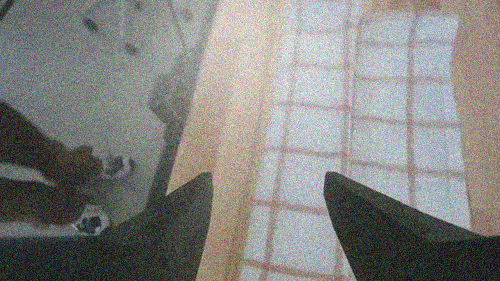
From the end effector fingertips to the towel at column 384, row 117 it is 24.4 cm.
